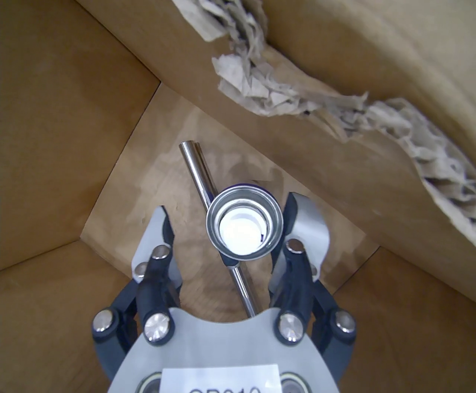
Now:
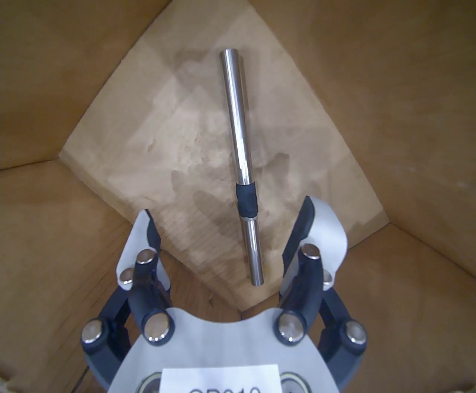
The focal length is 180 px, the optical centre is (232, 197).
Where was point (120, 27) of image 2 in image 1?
[105, 146]
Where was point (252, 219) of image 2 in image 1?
[235, 267]
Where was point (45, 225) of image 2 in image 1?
[67, 296]
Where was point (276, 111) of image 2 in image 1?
[233, 171]
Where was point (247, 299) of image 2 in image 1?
hidden
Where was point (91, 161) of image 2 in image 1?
[103, 237]
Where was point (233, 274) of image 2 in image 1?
hidden
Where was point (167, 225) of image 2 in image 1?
hidden
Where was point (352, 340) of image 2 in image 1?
on the gripper
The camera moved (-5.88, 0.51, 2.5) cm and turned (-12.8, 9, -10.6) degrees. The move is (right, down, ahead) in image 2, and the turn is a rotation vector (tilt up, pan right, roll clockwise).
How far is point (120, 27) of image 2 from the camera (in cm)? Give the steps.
Same point in image 1: (105, 146)
Lens distortion: too large to triangulate
Depth by eye ≈ 10.8 cm
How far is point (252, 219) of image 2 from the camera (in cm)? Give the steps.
Same point in image 1: (235, 267)
Lens distortion: small
Without the rotation = (235, 267) rotated by (12.8, -9, 10.6) degrees = (198, 221)
Parallax in x = 198 - 252 = -54 px
Pixels from centre = 198 - 232 = -34 px
Depth = (focal length × move right - pixels from centre × move ahead) / parallax = (180 × (-5.88) - (-34) × 2.5) / (-54) = (-1058.4 - (-85)) / (-54) = -973.4 / (-54) = 18.0 cm
